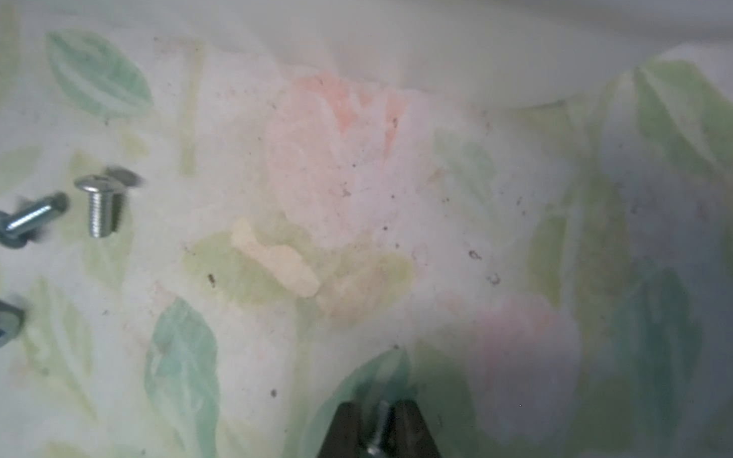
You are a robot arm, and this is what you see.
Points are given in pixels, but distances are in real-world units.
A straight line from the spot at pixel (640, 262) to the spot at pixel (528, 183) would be four centimetres long.
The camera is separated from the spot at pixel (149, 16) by nine centimetres.
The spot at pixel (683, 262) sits nine centimetres from the camera.
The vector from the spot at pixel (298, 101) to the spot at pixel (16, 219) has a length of nine centimetres.
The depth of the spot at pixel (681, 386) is ten centimetres.
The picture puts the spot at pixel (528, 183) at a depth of ten centimetres.
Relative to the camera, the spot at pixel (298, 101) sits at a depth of ten centimetres.
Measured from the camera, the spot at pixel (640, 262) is nine centimetres away.
